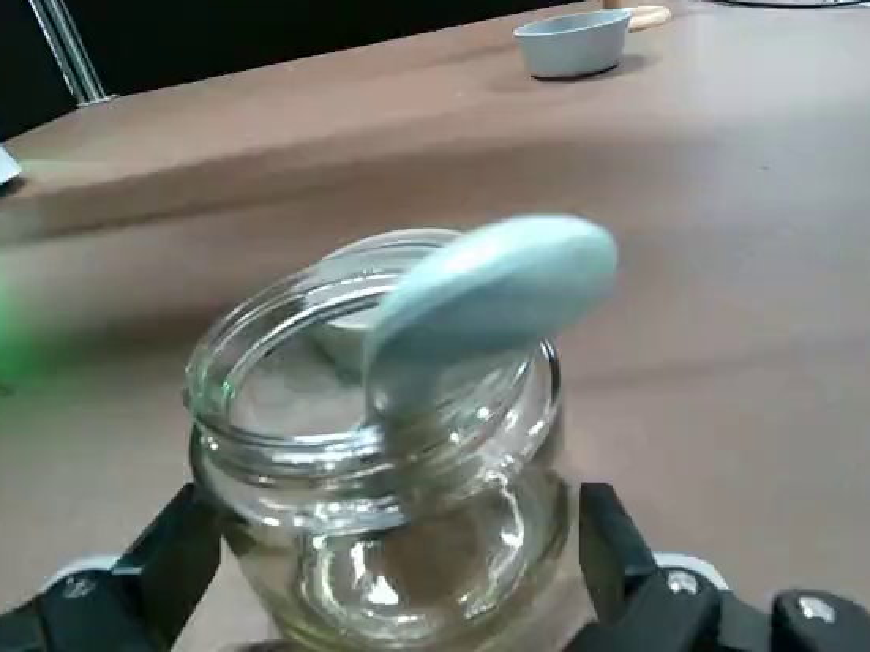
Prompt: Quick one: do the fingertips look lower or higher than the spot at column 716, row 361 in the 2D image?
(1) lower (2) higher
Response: 1

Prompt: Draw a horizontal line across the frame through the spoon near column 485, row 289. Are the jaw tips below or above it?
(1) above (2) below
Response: 2

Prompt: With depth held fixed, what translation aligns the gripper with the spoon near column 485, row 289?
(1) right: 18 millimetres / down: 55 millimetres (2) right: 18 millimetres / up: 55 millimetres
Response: 2

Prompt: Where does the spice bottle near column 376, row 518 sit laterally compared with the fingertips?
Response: left: 4 millimetres

